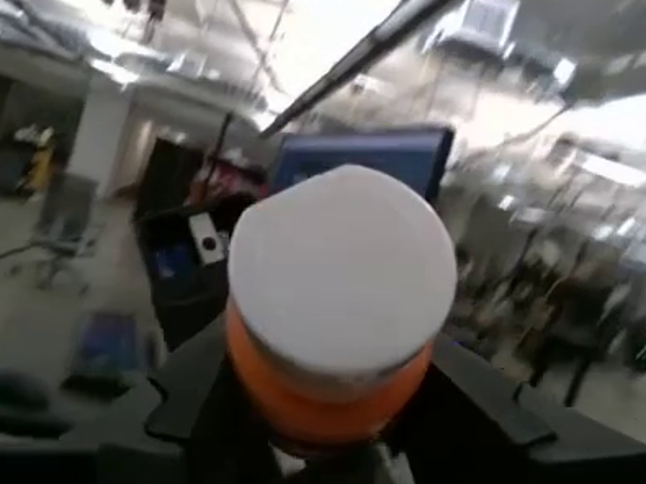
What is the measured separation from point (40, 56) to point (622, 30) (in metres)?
4.556

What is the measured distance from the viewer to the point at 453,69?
4.275 meters

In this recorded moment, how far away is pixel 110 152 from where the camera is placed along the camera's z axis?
179.66 inches

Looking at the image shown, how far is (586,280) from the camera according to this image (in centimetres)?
421.5

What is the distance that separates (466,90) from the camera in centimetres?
430.8

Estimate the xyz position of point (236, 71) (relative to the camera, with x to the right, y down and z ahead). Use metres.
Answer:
(-0.752, -1.463, 4.498)

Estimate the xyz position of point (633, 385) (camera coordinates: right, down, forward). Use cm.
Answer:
(225.0, 104.6, 408.5)

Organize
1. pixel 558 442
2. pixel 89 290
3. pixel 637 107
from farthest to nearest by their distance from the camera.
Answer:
pixel 637 107, pixel 89 290, pixel 558 442

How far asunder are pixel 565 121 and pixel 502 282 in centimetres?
132.3

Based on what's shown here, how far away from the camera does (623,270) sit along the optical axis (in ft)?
13.640

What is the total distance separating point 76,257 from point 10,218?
3.766ft

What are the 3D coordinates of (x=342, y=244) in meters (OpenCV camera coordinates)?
(0.002, 0.000, 0.068)

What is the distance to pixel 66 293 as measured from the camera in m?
3.636

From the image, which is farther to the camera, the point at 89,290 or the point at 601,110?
the point at 601,110

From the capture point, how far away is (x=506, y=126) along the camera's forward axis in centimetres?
434.7

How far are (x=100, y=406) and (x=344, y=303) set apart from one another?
3.011 feet

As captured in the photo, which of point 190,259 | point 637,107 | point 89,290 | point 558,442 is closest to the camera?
point 558,442

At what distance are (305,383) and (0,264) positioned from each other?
445.0cm

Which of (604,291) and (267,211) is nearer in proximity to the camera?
(267,211)

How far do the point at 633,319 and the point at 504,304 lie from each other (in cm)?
88.2

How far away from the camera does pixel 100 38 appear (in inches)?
176.65

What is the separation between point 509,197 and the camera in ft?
14.444

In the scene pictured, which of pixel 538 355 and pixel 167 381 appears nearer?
pixel 167 381
